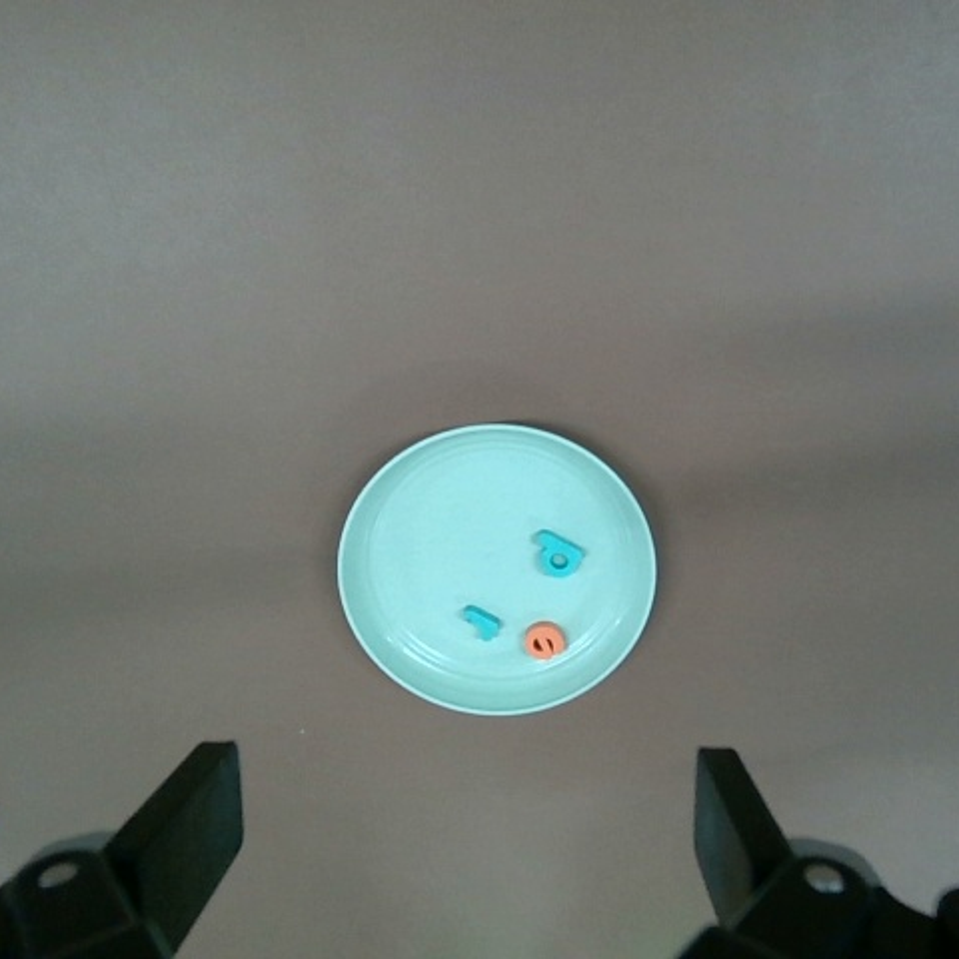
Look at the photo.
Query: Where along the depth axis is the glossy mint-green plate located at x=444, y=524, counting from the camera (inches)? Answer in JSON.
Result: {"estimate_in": 19.4}
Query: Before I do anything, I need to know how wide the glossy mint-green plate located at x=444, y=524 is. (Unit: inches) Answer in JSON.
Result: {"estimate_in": 7.8}
